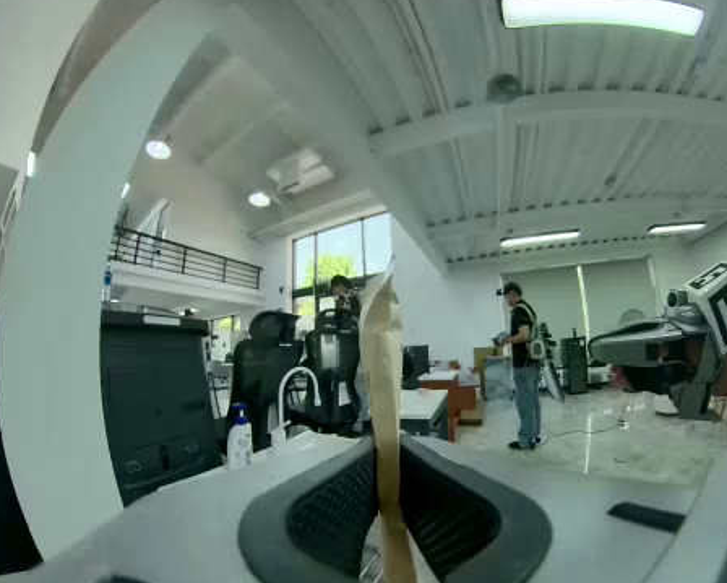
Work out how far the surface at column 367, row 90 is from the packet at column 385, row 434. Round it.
Just about 7 feet.
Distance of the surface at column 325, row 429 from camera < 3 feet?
Nope.
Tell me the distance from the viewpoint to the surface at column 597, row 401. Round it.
I'd say 9 feet.
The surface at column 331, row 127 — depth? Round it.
The surface at column 331, row 127 sits about 5 feet away.
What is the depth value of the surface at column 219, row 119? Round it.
14 feet or so.
